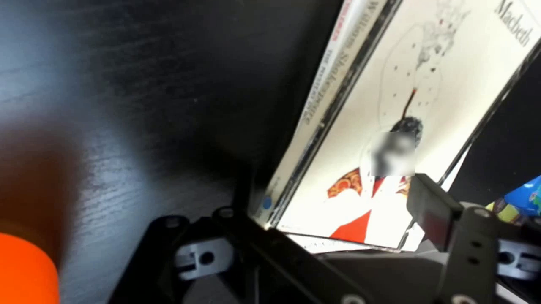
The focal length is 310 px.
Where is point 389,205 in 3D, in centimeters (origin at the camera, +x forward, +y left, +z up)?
(19.5, -7.3, -3.3)

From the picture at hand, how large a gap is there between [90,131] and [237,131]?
0.190 feet

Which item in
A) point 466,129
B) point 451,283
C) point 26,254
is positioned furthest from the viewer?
point 466,129

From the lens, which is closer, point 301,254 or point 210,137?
point 301,254

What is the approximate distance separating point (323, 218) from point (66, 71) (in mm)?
138

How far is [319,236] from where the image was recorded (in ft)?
0.601

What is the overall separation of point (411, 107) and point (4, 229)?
188 mm

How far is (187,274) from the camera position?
4.40 inches

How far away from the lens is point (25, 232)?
123 millimetres

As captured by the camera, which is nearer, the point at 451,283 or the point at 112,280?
the point at 451,283

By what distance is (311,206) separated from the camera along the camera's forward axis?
0.553ft

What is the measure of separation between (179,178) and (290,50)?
0.248 ft

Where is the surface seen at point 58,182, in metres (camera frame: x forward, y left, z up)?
(0.120, 0.083, -0.011)

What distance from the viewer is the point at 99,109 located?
114 millimetres

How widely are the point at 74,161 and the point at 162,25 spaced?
0.201 ft

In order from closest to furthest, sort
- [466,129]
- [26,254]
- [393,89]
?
[26,254] → [393,89] → [466,129]

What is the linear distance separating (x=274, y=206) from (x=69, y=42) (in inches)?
4.34

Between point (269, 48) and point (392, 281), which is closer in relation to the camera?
point (392, 281)

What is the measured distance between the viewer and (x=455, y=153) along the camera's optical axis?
19.6 centimetres

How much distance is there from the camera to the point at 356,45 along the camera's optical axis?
133 mm

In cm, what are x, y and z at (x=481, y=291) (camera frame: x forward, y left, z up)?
(7.1, -4.8, -3.2)

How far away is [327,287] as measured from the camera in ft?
0.237

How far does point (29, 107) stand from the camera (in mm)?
105
